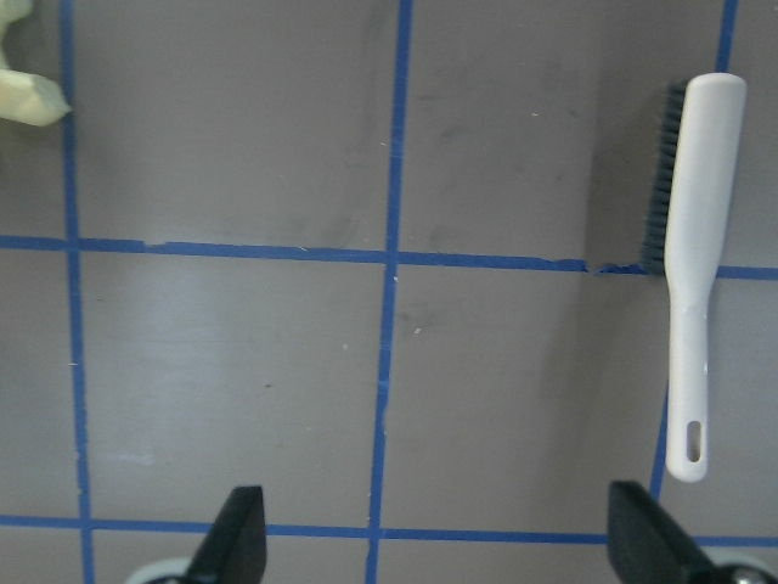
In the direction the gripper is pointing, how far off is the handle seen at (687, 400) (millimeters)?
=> approx. 223 mm
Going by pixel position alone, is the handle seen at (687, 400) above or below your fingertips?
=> above
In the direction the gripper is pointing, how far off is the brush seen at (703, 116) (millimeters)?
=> approx. 231 mm
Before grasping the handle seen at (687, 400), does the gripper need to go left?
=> no
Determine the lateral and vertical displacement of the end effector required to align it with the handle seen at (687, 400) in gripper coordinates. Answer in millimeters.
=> right 188 mm, down 38 mm
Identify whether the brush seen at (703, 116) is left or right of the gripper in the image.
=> right
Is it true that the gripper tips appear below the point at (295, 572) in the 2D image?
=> no
